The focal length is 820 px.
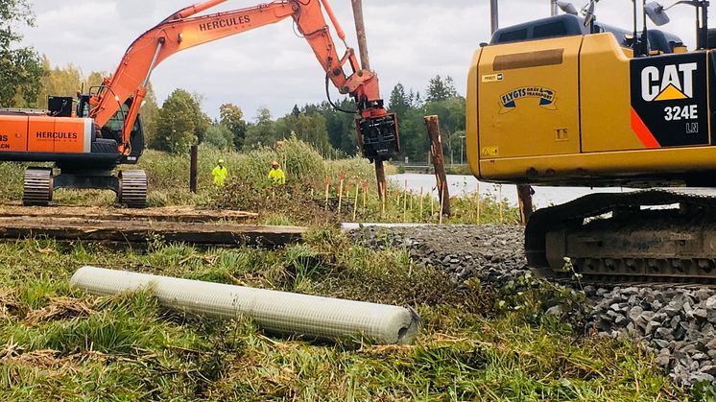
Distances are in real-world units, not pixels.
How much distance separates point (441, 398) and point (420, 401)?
150 mm

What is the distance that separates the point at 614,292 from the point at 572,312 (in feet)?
1.13

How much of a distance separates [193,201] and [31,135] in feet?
10.7

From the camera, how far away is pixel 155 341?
206 inches

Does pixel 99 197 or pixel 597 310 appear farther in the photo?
pixel 99 197

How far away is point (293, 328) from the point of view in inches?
218

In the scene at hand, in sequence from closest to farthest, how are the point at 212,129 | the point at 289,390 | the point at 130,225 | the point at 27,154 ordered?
1. the point at 289,390
2. the point at 130,225
3. the point at 27,154
4. the point at 212,129

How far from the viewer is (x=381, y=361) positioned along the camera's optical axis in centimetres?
484

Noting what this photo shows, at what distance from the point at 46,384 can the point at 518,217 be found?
40.1ft

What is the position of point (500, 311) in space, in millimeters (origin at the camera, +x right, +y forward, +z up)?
(1032, 5906, -799)

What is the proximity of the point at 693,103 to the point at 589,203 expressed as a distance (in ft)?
3.51

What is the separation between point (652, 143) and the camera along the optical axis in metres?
5.65

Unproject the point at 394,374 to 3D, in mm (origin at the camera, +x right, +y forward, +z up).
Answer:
(210, 4625, -985)

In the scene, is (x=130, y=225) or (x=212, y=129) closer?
(x=130, y=225)

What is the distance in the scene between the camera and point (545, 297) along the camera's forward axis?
5.87 m

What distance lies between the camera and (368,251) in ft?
26.9

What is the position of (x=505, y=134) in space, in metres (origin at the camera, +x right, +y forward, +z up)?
(1.11, 6.17, 0.50)

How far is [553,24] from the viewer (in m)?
6.23

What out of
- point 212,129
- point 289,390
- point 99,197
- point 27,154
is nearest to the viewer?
point 289,390

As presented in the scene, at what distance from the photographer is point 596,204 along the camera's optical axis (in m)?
6.14

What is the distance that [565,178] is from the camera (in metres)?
6.31

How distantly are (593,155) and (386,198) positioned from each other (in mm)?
10842

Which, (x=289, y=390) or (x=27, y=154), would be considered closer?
(x=289, y=390)
